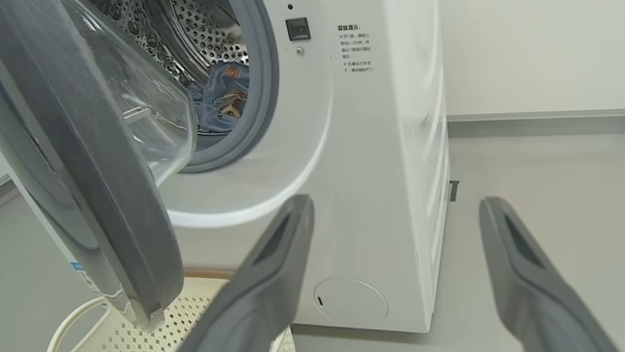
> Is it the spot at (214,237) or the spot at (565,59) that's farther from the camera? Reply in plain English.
That's the spot at (565,59).
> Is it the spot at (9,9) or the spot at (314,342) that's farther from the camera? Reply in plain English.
That's the spot at (314,342).
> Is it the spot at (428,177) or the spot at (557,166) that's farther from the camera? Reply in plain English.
That's the spot at (557,166).
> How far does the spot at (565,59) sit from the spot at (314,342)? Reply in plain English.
Approximately 76.7 centimeters.
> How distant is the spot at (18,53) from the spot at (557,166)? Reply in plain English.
Approximately 94.1 centimeters.
